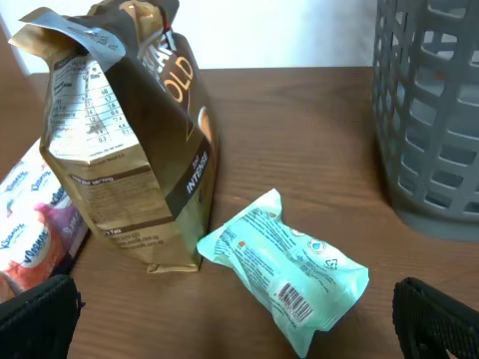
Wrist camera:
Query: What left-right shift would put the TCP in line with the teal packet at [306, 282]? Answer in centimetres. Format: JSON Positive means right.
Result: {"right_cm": 4.8}
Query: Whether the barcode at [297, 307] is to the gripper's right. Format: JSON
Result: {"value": true}
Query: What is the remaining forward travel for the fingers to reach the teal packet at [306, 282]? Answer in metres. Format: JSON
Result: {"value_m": 0.091}
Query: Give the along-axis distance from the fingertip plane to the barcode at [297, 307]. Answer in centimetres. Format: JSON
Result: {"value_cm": 7.8}
